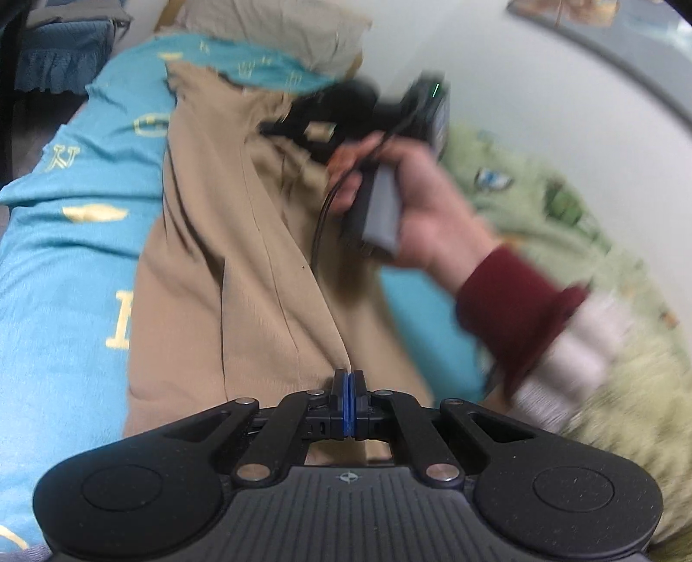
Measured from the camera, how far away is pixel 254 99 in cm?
39.2

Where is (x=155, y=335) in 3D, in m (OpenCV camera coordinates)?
(-0.121, 0.021, 0.174)

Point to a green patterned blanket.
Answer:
(540, 207)

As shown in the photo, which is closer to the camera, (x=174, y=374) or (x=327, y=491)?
(x=327, y=491)

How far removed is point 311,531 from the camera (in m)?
0.043

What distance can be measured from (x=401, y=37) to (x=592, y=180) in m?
1.059

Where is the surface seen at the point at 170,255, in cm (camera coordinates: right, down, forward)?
(-13.1, -3.4, 20.9)

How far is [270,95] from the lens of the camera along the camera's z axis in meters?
0.405

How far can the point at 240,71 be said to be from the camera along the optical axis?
0.560 metres

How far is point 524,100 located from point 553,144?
212 millimetres

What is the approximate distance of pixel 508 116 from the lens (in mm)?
908

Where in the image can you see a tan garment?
(242, 268)

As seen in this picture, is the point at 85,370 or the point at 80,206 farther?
the point at 80,206

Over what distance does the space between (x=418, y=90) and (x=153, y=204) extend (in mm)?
240

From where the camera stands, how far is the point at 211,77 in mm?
414

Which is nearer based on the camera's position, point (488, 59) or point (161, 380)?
point (161, 380)

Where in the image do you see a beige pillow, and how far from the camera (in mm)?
[281,30], 778 mm

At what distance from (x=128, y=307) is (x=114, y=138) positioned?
0.745 ft

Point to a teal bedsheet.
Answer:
(65, 268)

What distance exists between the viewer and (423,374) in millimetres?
309

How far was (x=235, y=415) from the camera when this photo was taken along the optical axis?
8.6cm
